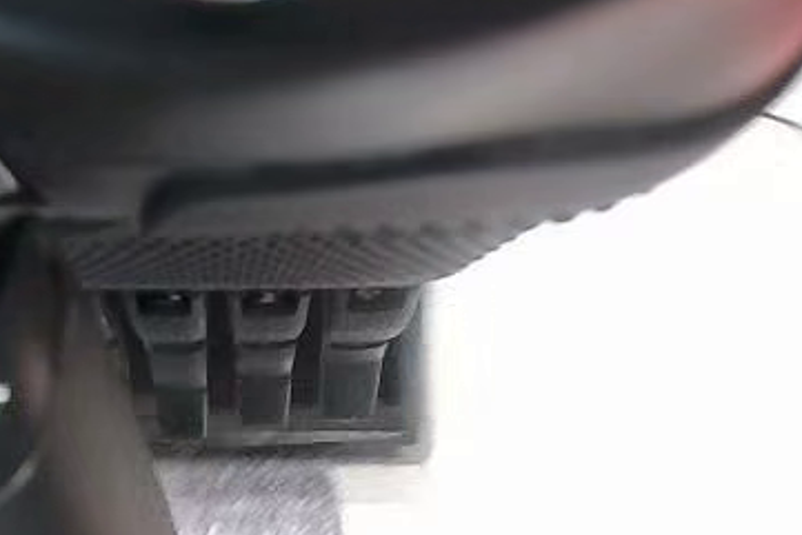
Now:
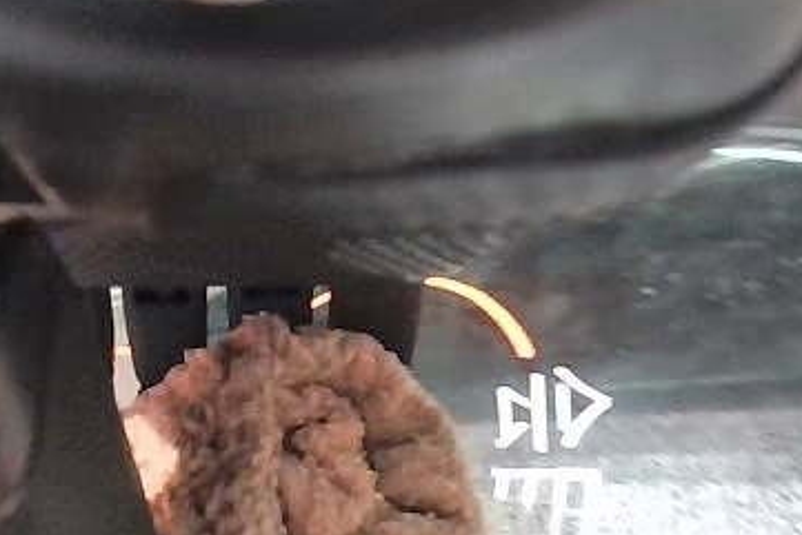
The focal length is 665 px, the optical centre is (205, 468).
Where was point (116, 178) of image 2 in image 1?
on the gripper
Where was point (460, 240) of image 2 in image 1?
on the gripper
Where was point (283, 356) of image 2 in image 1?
moved
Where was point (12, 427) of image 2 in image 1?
moved
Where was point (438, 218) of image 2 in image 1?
on the gripper
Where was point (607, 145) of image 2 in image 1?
on the gripper
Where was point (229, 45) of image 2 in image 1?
on the gripper
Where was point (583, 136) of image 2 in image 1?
on the gripper
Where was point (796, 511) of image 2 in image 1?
out of view
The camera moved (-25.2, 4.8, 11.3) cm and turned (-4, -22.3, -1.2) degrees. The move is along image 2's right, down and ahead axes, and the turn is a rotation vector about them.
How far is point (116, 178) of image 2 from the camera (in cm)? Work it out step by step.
Match in image 1: it moves with the camera, so can't triangulate
Estimated depth ≈ 5.2 cm
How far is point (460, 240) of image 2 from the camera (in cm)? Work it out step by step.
Match in image 1: it moves with the camera, so can't triangulate
Estimated depth ≈ 6.4 cm
